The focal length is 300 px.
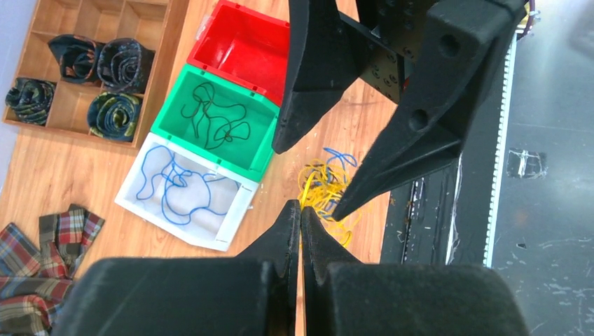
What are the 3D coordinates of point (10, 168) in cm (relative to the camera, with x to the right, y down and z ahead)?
(-54.9, -0.5, 56.4)

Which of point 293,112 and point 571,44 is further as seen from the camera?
point 571,44

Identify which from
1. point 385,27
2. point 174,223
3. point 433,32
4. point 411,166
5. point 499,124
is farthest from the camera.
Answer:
point 499,124

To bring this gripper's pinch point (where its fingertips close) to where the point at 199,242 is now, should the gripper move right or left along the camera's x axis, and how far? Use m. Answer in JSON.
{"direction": "left", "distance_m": 0.151}

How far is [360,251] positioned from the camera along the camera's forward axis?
1.597ft

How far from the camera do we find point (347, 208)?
0.16 m

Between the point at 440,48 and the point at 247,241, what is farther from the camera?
the point at 247,241

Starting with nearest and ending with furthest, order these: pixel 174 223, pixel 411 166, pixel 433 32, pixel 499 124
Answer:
pixel 433 32, pixel 411 166, pixel 174 223, pixel 499 124

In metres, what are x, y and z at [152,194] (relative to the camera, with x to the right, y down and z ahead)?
(-0.253, 0.040, 0.507)

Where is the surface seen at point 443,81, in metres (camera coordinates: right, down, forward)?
(0.050, -0.032, 0.107)

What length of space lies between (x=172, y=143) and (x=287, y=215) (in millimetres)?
389

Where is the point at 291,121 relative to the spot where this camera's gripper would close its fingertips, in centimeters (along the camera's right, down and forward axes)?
(-0.6, -5.0, 4.2)

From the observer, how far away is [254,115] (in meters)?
0.52

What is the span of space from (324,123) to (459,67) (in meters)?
0.42

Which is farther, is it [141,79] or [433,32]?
[141,79]

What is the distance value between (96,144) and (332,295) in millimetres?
648

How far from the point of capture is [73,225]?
0.53 metres

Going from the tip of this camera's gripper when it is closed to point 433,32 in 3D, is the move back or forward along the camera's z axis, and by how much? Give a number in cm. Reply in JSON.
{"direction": "back", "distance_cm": 5.1}

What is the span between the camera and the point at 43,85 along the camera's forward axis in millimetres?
519

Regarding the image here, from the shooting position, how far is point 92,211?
1.768 ft

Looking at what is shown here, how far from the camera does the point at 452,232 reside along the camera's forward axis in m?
0.47

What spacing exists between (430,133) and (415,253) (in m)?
0.38

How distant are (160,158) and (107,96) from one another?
0.473ft

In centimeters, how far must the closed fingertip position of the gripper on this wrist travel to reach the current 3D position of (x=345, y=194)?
2.7

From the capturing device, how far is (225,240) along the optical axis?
473 millimetres

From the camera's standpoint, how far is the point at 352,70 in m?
0.20

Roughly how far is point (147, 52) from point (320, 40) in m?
0.45
